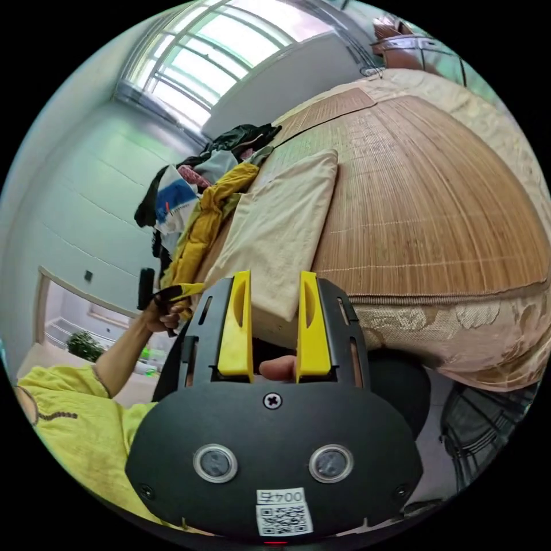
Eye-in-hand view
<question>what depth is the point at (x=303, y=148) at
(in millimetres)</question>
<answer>approximately 525 mm</answer>
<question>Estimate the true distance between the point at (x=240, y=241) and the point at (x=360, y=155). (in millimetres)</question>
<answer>approximately 411 mm</answer>
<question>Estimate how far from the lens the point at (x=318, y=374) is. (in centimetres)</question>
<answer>approximately 6.0 cm</answer>
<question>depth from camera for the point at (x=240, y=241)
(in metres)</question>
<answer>approximately 0.443 m</answer>
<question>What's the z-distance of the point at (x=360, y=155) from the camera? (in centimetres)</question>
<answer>approximately 30.9 cm</answer>
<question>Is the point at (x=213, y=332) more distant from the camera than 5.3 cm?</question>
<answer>yes</answer>
